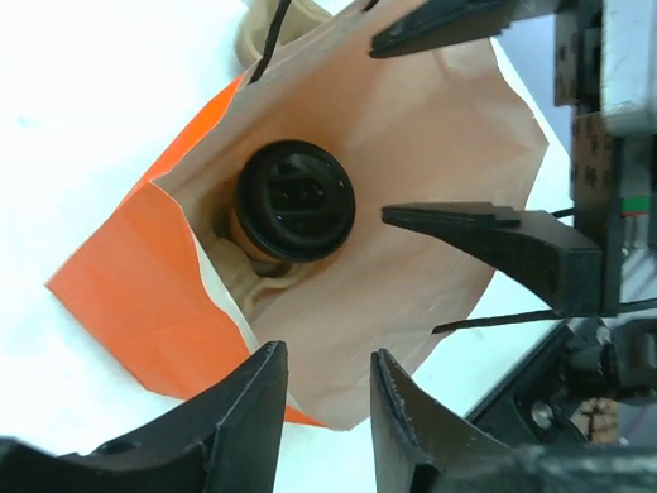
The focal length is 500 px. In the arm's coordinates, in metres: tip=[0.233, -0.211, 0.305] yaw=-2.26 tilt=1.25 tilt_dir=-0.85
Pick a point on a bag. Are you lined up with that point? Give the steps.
Bag: at (428, 125)
Going straight down, the gripper lands at: (175, 423)
Error right in the picture ~ 0.098 m
Error up in the picture ~ 0.169 m
Picture right, in the arm's axes = (cos(yaw), sin(yaw)) = (cos(-2.26), sin(-2.26)) = (-0.636, -0.772)
Picture up, in the arm's axes = (-sin(yaw), cos(yaw)) = (0.772, -0.636)
Move = error right * picture right + error up * picture up = 0.098 * (-0.636, -0.772) + 0.169 * (0.772, -0.636) = (0.068, -0.183) m
Target = tip + move = (0.233, -0.211) + (0.068, -0.183) = (0.301, -0.394) m
Length of the move = sqrt(0.068**2 + (-0.183)**2) = 0.195 m
Lined up (within 0.02 m)? 0.195 >= 0.02, so no
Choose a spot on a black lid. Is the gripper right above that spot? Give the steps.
Black lid: at (293, 204)
Going straight down, the gripper lands at: (175, 423)
Error right in the picture ~ 0.042 m
Error up in the picture ~ 0.141 m
Picture right, in the arm's axes = (cos(yaw), sin(yaw)) = (cos(-2.26), sin(-2.26)) = (-0.636, -0.772)
Picture up, in the arm's axes = (-sin(yaw), cos(yaw)) = (0.772, -0.636)
Move = error right * picture right + error up * picture up = 0.042 * (-0.636, -0.772) + 0.141 * (0.772, -0.636) = (0.082, -0.122) m
Target = tip + move = (0.233, -0.211) + (0.082, -0.122) = (0.315, -0.333) m
Length of the move = sqrt(0.082**2 + (-0.122)**2) = 0.147 m
Lined up (within 0.02 m)? 0.147 >= 0.02, so no
